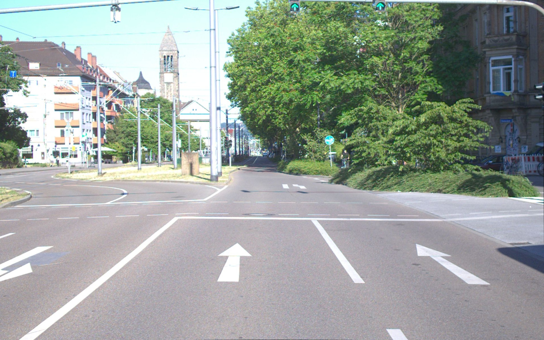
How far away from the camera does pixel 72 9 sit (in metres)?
25.7

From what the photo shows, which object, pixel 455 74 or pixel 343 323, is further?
pixel 455 74

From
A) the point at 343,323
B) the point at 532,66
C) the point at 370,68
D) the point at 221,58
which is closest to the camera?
the point at 343,323

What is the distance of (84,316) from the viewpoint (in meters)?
8.95

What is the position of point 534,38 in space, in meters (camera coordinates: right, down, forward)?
(17.23, -8.29, 63.22)

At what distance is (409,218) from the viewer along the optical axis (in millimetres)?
22128

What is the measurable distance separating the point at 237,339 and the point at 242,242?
313 inches

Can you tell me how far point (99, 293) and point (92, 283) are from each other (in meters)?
0.84

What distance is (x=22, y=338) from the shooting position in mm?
8001

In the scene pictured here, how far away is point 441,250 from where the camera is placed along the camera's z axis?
50.0 feet

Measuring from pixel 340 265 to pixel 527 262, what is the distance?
111 inches

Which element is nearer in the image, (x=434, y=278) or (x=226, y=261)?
(x=434, y=278)

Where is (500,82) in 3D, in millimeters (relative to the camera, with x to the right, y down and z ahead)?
(15126, -5457, 63828)

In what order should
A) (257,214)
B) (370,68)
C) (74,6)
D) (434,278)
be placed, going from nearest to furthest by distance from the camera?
(434,278), (257,214), (74,6), (370,68)

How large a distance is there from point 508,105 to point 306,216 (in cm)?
4381

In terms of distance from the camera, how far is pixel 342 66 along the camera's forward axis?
70.1 m

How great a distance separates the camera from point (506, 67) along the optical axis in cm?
6356

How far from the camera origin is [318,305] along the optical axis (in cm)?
984

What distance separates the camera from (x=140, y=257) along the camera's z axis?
1395 centimetres

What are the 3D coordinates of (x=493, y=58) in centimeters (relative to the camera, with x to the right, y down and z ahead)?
(1472, -709, 6389)

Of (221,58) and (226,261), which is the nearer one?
(226,261)

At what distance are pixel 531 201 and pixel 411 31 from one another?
1622 inches

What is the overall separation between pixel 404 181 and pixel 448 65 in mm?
31093
